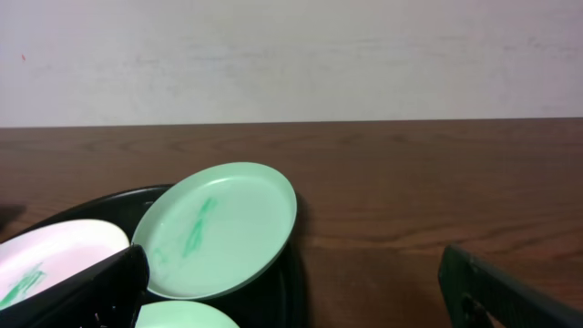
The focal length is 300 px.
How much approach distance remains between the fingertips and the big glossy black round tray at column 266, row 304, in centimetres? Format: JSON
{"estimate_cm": 11.4}
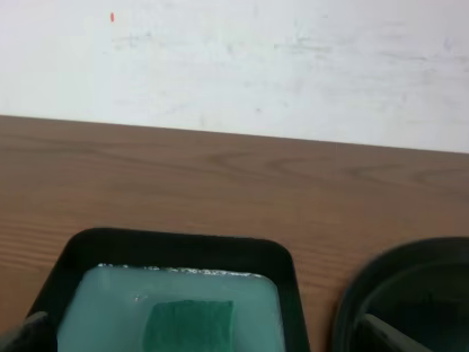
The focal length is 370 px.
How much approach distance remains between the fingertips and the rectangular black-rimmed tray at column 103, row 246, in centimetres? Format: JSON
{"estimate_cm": 20.4}
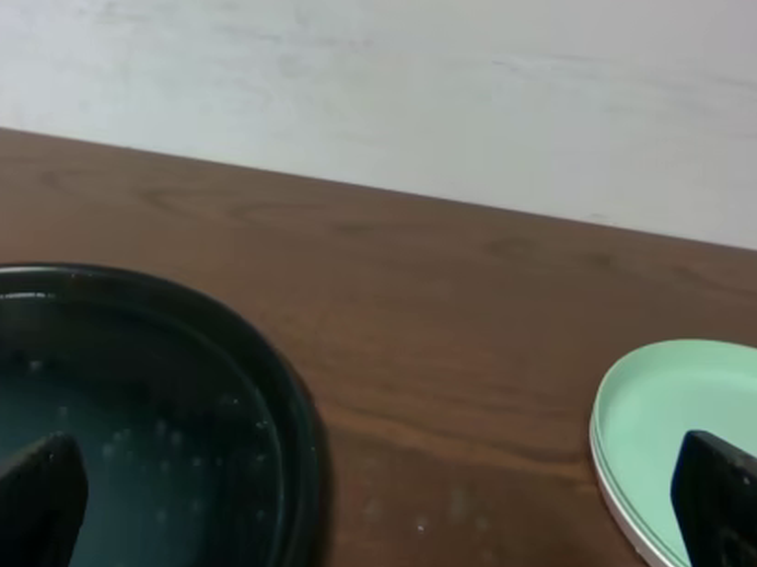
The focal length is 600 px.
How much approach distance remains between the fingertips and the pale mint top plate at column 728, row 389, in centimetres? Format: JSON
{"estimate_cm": 22.3}
